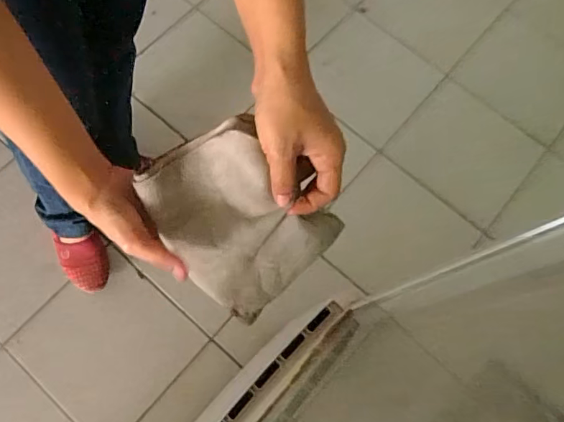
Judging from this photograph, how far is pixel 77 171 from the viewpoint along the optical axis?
0.417 metres

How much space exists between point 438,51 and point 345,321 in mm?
1017

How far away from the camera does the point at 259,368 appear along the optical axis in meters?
0.996

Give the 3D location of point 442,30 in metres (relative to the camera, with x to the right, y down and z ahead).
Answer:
(0.432, -0.506, 1.504)

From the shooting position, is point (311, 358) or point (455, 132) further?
point (455, 132)

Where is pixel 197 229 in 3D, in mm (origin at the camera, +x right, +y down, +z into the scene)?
(-79, 17, 440)

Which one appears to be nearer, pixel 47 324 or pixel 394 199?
pixel 47 324

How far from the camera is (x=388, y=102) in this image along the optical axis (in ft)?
4.516

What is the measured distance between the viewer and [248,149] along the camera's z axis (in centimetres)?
40.2

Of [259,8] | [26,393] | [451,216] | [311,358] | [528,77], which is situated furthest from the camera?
[528,77]

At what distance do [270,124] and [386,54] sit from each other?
113.9cm

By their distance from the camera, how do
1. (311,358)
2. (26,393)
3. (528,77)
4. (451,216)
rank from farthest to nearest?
1. (528,77)
2. (451,216)
3. (26,393)
4. (311,358)

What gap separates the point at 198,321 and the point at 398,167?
2.172 feet

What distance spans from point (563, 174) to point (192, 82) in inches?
38.54

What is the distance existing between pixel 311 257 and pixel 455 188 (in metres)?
0.902

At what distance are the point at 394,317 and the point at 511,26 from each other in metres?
1.212

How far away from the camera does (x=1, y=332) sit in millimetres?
931

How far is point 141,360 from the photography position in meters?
0.979

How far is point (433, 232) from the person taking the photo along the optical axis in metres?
1.286

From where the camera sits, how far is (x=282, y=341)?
3.322ft

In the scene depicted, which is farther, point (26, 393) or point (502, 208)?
point (502, 208)

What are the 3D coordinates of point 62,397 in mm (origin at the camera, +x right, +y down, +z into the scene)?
(-442, 378, 917)

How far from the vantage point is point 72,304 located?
98.3cm
